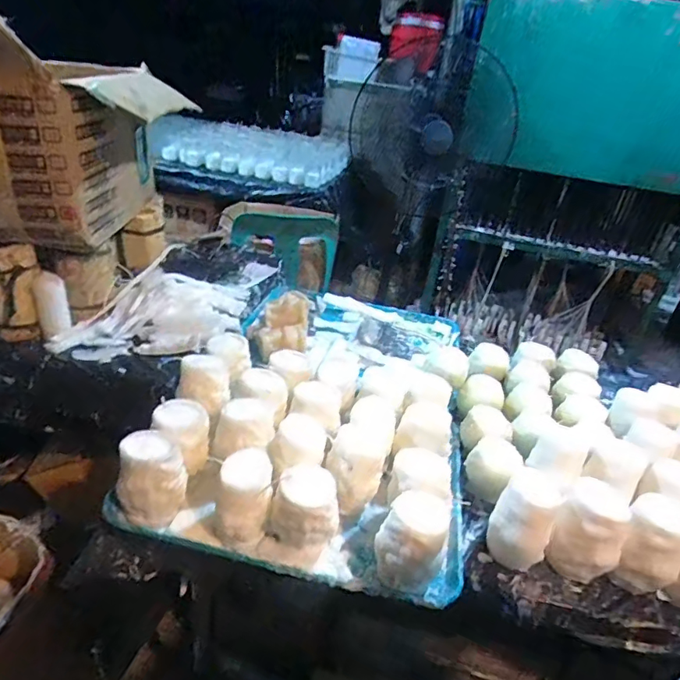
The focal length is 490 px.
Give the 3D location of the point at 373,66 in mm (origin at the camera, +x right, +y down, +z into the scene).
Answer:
(159, -1278, 2274)

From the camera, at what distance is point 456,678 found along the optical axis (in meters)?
0.84

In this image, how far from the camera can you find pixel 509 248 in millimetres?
2069

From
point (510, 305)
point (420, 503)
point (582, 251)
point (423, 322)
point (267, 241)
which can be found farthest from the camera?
point (510, 305)

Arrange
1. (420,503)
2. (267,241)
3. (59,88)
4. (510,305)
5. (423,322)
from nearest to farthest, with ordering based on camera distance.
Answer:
(420,503), (59,88), (423,322), (267,241), (510,305)

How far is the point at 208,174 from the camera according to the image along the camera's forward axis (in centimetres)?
194.5

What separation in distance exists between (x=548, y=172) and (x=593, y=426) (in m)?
1.49

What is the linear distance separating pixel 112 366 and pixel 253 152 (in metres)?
1.43

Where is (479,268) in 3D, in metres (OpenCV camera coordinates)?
(0.626, -0.319, 2.176)

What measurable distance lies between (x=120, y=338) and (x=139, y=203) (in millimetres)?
296

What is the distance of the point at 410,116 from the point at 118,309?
1129 mm

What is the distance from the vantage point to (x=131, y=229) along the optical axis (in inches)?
37.72

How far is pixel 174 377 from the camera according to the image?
2.435 feet

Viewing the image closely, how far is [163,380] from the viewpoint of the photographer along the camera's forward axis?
2.438 feet

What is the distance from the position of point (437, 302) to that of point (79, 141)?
1.69 meters

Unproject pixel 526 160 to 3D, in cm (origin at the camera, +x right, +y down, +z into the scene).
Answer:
(69.8, -67.1, 181.7)

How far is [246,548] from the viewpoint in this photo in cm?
57.6

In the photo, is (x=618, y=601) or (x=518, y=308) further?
(x=518, y=308)

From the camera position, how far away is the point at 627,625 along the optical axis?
56.0 centimetres

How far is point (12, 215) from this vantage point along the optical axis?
73.8cm

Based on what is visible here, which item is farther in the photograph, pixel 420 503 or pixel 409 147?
pixel 409 147

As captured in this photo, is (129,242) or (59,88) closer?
(59,88)

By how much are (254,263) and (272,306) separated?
0.23 meters
